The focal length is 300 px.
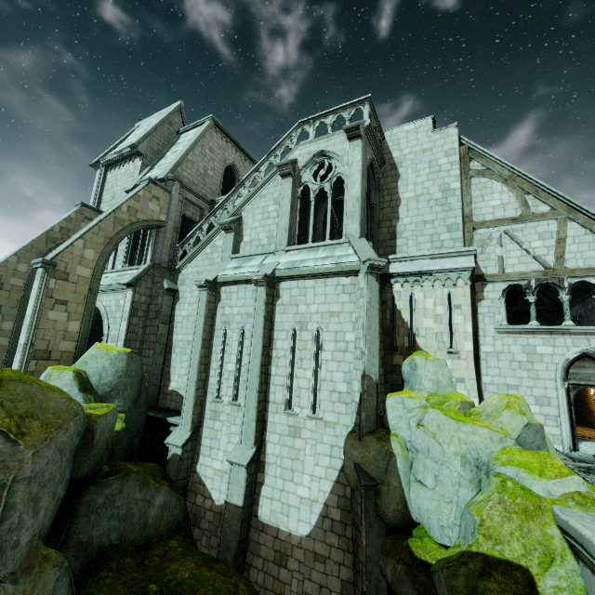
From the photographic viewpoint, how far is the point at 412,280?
41.1 ft

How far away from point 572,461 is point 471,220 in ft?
29.9

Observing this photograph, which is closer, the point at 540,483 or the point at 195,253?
the point at 540,483

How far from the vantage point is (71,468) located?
7613mm

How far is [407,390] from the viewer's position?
976 centimetres

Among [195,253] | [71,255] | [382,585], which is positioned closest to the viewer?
[382,585]

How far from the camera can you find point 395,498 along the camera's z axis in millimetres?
7773

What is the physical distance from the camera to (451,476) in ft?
21.7

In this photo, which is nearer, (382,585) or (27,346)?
(382,585)

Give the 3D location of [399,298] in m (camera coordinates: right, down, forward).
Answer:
(4.35, 0.06, 12.70)

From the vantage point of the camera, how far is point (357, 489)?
8508 mm

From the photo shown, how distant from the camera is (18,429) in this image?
238 inches

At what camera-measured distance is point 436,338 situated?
460 inches

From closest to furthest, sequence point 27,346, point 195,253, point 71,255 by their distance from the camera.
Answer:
point 27,346 → point 71,255 → point 195,253

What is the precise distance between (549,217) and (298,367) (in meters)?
11.3

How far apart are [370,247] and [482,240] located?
538 centimetres

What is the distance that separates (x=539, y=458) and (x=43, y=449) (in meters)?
10.2

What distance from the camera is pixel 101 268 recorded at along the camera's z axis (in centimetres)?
1388

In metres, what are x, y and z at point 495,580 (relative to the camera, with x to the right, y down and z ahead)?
(3.06, 4.36, 4.59)

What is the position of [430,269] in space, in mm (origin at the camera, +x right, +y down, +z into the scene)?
(5413, -1150, 12070)

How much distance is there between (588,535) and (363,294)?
274 inches

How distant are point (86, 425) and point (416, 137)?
673 inches

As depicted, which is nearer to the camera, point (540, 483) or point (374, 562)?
point (540, 483)
